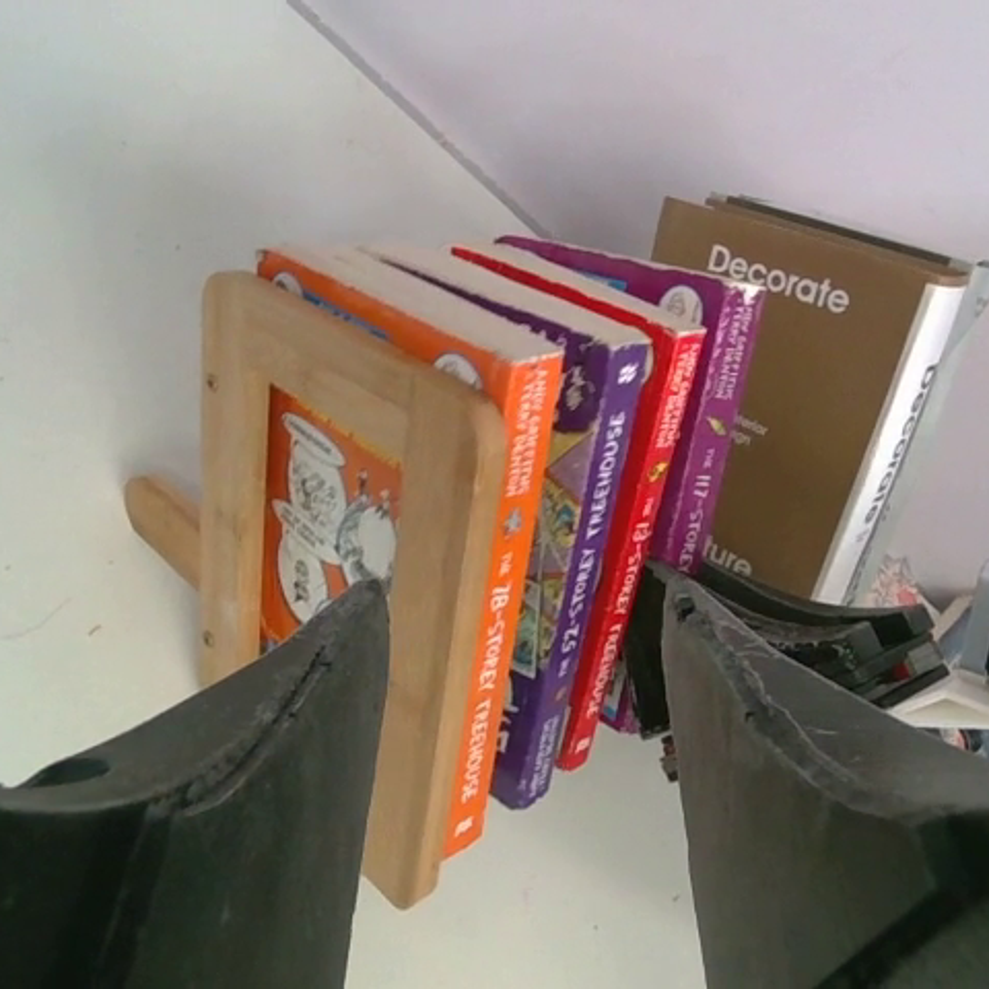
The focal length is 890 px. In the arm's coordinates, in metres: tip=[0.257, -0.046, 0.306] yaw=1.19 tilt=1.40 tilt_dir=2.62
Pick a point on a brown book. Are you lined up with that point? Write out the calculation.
Brown book: at (878, 299)
Spot straight below the gripper: (59, 803)
Offset right in the image: about 0.243 m
Offset up in the image: about 0.217 m
Image right, in the arm's axes = (cos(yaw), sin(yaw)) = (cos(1.19), sin(1.19)) = (0.372, 0.928)
Image up, in the arm's axes = (-sin(yaw), cos(yaw)) = (-0.928, 0.372)
Move = offset right * image right + offset up * image up = 0.243 * (0.372, 0.928) + 0.217 * (-0.928, 0.372) = (-0.111, 0.306) m
New position = tip + move = (0.257, -0.046) + (-0.111, 0.306) = (0.146, 0.260) m
Distance to move = sqrt((-0.111)^2 + 0.306^2) = 0.326 m
Lined up (within 0.02 m)? 0.326 >= 0.02, so no
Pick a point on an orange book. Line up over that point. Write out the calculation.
Orange book: at (332, 483)
Spot straight below the gripper: (59, 803)
Offset right in the image: about 0.032 m
Offset up in the image: about 0.093 m
Image right, in the arm's axes = (cos(yaw), sin(yaw)) = (cos(1.19), sin(1.19)) = (0.372, 0.928)
Image up, in the arm's axes = (-sin(yaw), cos(yaw)) = (-0.928, 0.372)
Move = offset right * image right + offset up * image up = 0.032 * (0.372, 0.928) + 0.093 * (-0.928, 0.372) = (-0.074, 0.064) m
New position = tip + move = (0.257, -0.046) + (-0.074, 0.064) = (0.183, 0.018) m
Distance to move = sqrt((-0.074)^2 + 0.064^2) = 0.098 m
Already lined up (within 0.02 m)? 0.098 >= 0.02, so no
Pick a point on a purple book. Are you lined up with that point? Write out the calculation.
Purple book: at (701, 297)
Spot straight below the gripper: (59, 803)
Offset right in the image: about 0.129 m
Offset up in the image: about 0.168 m
Image right, in the arm's axes = (cos(yaw), sin(yaw)) = (cos(1.19), sin(1.19)) = (0.372, 0.928)
Image up, in the arm's axes = (-sin(yaw), cos(yaw)) = (-0.928, 0.372)
Move = offset right * image right + offset up * image up = 0.129 * (0.372, 0.928) + 0.168 * (-0.928, 0.372) = (-0.108, 0.182) m
New position = tip + move = (0.257, -0.046) + (-0.108, 0.182) = (0.149, 0.136) m
Distance to move = sqrt((-0.108)^2 + 0.182^2) = 0.212 m
Lined up (within 0.02 m)? 0.212 >= 0.02, so no
